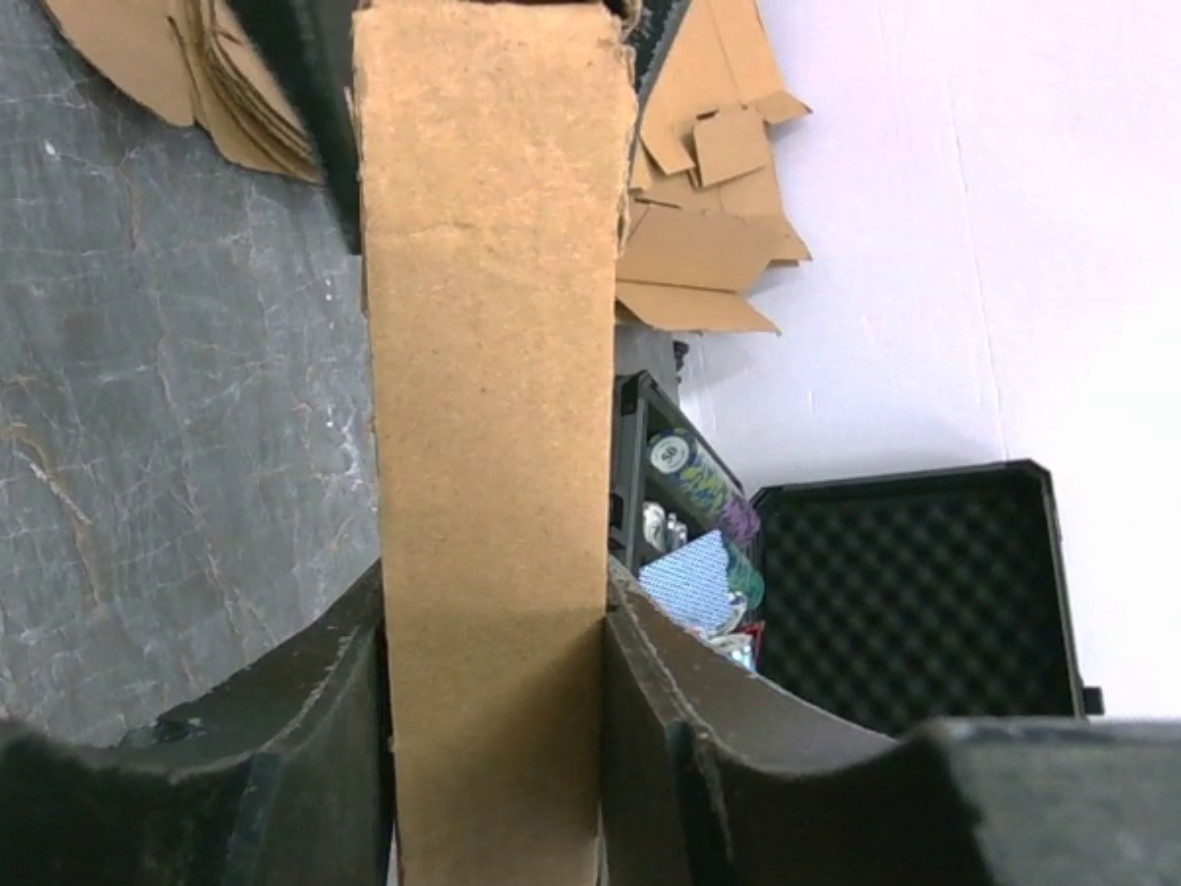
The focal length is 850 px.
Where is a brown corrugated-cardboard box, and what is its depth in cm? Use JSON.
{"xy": [494, 99], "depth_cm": 9.3}
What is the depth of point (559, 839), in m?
0.12
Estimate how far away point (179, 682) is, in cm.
30.7
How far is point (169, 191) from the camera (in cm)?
33.2
